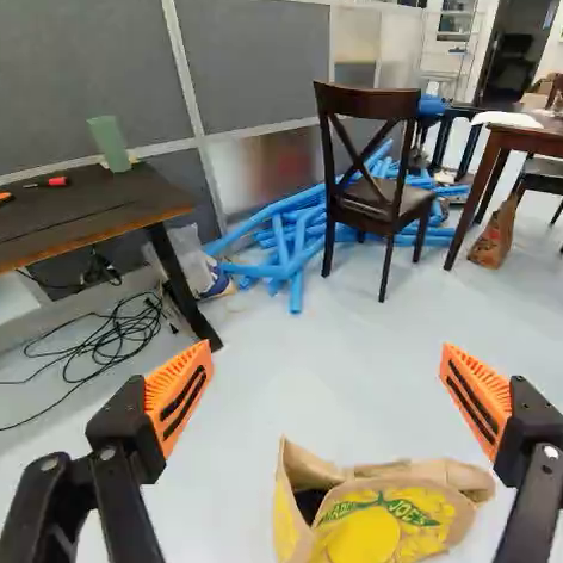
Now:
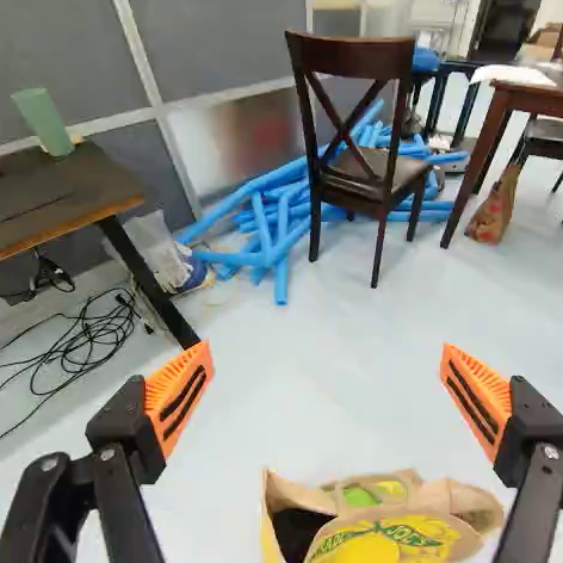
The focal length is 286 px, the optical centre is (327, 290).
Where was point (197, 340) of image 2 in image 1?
[218, 340]
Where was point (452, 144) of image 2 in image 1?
[456, 179]
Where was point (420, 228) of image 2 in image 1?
[425, 251]
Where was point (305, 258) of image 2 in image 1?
[318, 273]
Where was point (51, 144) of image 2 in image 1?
[113, 162]
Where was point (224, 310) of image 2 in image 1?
[243, 316]
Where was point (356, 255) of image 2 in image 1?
[364, 273]
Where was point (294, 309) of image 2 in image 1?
[306, 317]
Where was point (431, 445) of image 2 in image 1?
[432, 444]
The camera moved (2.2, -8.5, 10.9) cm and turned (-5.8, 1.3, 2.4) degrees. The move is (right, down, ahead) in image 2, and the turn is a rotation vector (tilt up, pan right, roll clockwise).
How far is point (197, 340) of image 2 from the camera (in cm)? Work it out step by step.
Same point in image 1: (218, 340)
Lens distortion: small
With the camera's turn undone = (218, 340) rotated by (5.8, -1.3, -2.4) degrees = (214, 316)
Parallax in y = 316 − 340 = -24 px
Pixels from centre = 316 − 290 = 26 px
Depth = (focal length × move down − pixels from centre × move ahead) / parallax = (286 × (-8.5) − 26 × 10.9) / (-24) = (-2431 − 283.4) / (-24) = -2714.4 / (-24) = 113.1 cm
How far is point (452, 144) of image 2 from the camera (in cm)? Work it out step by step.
Same point in image 1: (456, 179)
Lens distortion: small
With the camera's turn undone = (456, 179) rotated by (5.8, -1.3, -2.4) degrees = (449, 140)
Parallax in y = 140 − 144 = -4 px, too small to triangulate
Depth by eye ≈ 223.5 cm
